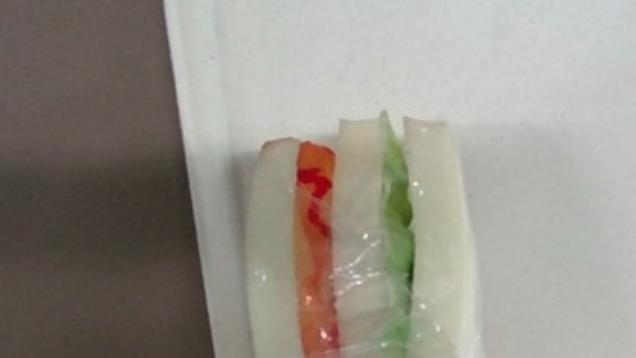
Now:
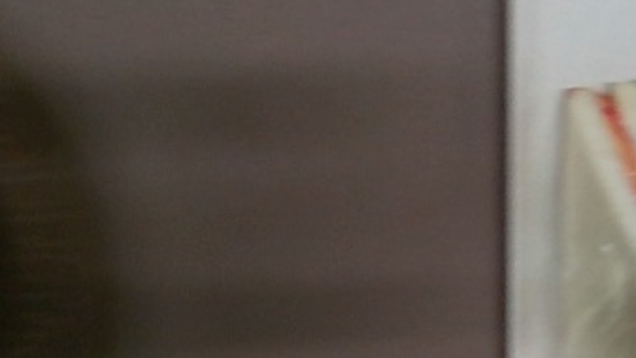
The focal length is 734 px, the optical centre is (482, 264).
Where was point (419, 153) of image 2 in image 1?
[69, 252]
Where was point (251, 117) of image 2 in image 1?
out of view
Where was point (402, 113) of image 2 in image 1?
[33, 193]
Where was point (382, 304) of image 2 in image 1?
out of view
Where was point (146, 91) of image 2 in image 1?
out of view
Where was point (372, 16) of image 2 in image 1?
out of view
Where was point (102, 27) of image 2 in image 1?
out of view
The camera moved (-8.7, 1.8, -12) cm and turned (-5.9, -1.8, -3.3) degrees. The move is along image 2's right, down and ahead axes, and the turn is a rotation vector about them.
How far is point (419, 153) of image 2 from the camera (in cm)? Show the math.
Match in image 1: (69, 252)
Lens distortion: small
With the camera's turn undone = (69, 252) rotated by (5.9, 1.8, 3.3) degrees = (99, 154)
Shift in x = 99 - 419 = -320 px
Pixels from centre = 99 - 482 = -383 px
Depth = (focal length * move right - pixels from centre * move ahead) / shift = (734 * (-8.7) - (-383) * (-12)) / (-320) = (-6385.8 - 4596) / (-320) = -10981.8 / (-320) = 34.3 cm
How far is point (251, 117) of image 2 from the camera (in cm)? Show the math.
Match in image 1: out of view, so can't triangulate
Depth by eye ~ 33.1 cm
